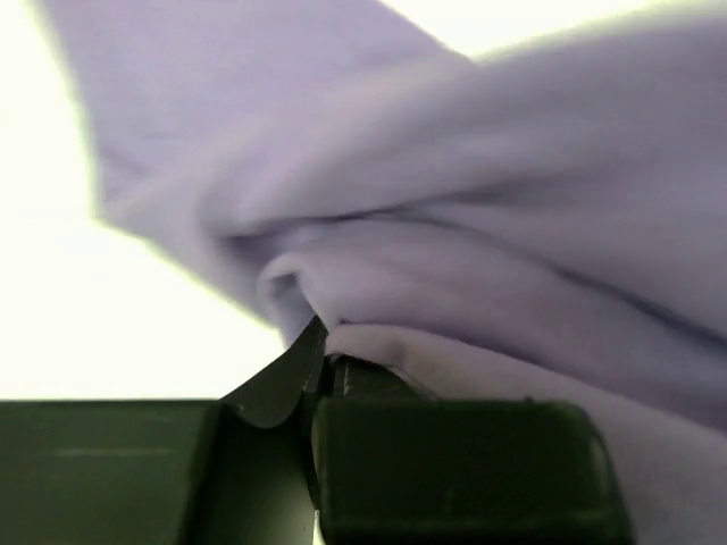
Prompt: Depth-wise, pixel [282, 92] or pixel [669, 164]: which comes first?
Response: pixel [669, 164]

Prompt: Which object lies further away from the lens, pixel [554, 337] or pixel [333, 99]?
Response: pixel [333, 99]

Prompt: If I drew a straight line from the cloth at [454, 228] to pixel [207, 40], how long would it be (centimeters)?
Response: 12.4 cm

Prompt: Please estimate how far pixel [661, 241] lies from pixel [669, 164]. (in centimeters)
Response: 2.3 cm

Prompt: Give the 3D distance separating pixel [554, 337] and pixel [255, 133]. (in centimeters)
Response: 12.7 cm

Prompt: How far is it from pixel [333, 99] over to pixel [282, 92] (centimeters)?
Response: 2.6 cm

